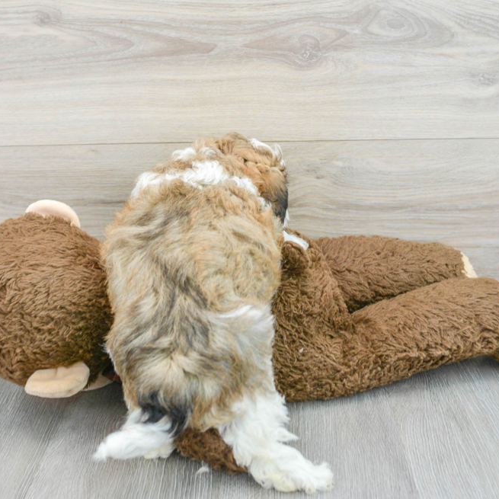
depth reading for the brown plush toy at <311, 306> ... 64 cm
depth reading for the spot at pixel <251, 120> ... 74 cm
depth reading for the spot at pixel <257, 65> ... 72 cm
